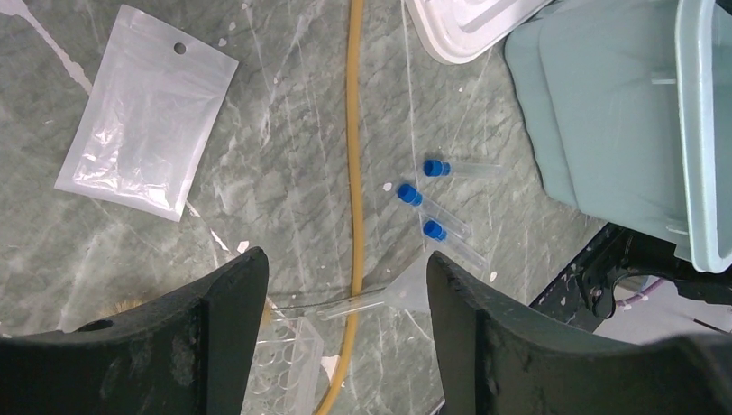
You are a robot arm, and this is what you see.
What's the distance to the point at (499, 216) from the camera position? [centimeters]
36.3 centimeters

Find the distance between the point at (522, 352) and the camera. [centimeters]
6.2 centimeters

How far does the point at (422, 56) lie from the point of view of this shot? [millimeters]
282 millimeters

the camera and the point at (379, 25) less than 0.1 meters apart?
no

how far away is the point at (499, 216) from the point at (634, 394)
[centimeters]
33.6 centimeters

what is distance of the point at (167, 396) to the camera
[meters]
0.072 meters

